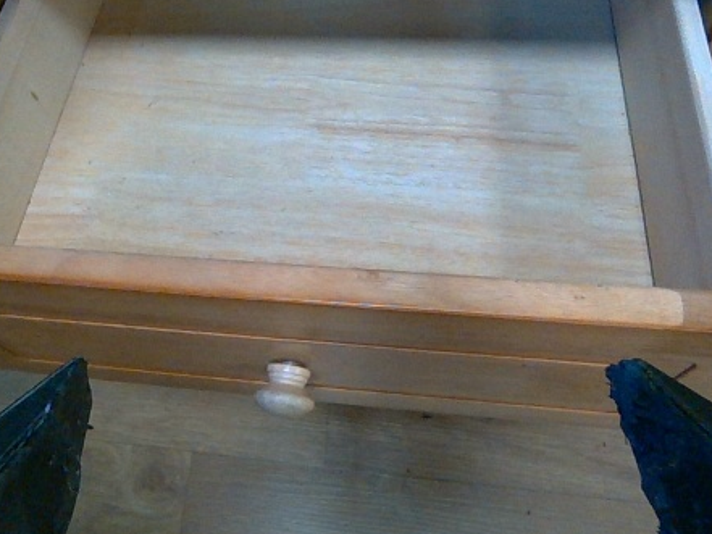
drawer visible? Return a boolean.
True

